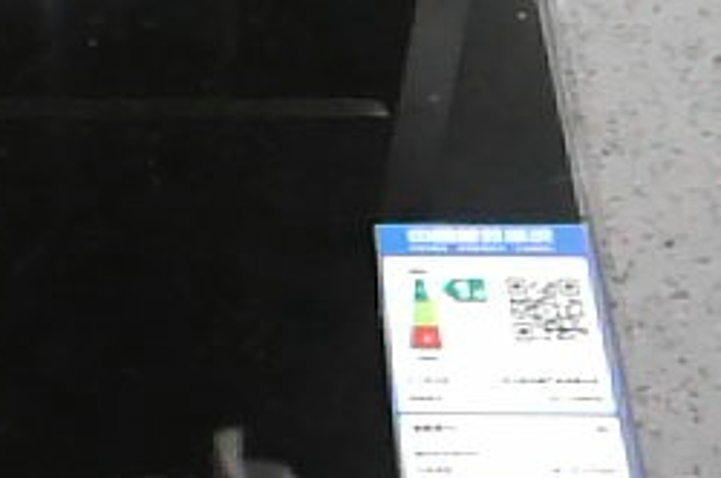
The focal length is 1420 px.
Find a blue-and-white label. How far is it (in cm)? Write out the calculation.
Pixel: (509, 370)
Opposite edges: (387, 385), (616, 362)
Apparent size = sqrt((616 - 387)^2 + (385 - 362)^2) = 230 px
Actual size: about 4.7 cm
Depth = focal length * actual size / apparent size = 1420 * 4.7 / 230 = 29.0 cm
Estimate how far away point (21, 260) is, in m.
0.302
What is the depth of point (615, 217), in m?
0.319
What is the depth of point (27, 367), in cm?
28.8
